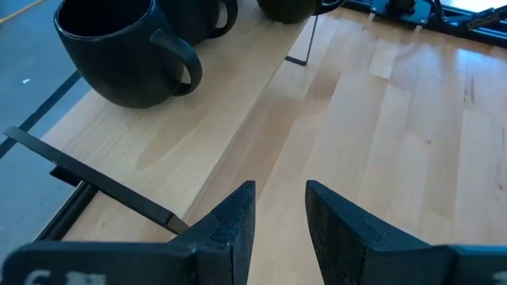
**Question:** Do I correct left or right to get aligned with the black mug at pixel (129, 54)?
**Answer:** Left.

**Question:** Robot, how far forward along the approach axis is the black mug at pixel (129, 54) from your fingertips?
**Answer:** 13.3 centimetres.

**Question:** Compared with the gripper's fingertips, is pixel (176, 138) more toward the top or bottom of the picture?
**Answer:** Top.

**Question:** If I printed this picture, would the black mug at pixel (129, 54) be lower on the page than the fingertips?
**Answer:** No.

